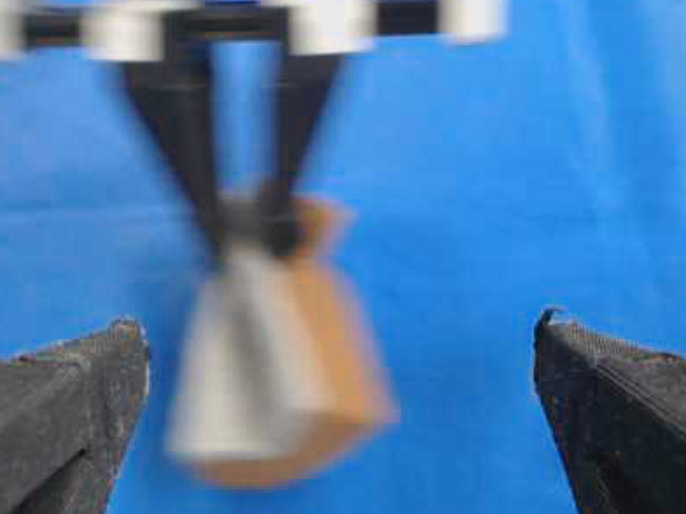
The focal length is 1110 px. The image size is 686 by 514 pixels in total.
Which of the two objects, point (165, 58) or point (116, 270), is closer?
point (165, 58)

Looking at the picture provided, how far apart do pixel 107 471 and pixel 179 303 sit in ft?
0.755

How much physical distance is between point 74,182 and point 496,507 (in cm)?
19.6

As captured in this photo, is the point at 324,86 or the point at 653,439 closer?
the point at 653,439

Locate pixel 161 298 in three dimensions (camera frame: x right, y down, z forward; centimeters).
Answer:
(-6.2, 1.4, 37.9)

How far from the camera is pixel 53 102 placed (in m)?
0.434

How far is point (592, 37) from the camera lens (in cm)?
42.7

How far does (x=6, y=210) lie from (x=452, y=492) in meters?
0.194

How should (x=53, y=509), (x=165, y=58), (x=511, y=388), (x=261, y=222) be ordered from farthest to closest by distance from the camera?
(x=511, y=388), (x=261, y=222), (x=165, y=58), (x=53, y=509)

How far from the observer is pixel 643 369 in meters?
0.132

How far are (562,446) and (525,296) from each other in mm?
216

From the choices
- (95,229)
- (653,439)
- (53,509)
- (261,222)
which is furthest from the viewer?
(95,229)

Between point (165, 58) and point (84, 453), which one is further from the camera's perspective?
point (165, 58)

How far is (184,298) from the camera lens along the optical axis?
378mm

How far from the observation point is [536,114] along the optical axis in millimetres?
409

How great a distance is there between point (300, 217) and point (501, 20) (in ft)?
0.553

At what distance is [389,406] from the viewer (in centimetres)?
34.9

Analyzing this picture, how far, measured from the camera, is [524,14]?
0.436 metres

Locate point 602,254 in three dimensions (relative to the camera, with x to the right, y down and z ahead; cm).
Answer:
(8.7, -0.1, 37.3)

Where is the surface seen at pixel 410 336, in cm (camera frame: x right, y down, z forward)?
(2.2, 2.6, 36.2)

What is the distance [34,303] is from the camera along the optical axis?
0.383m

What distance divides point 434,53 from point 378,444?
0.535ft

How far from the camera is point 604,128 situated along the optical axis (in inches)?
15.83
